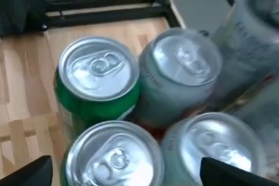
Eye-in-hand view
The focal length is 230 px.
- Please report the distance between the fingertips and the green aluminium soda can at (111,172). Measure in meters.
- roughly 0.018 meters
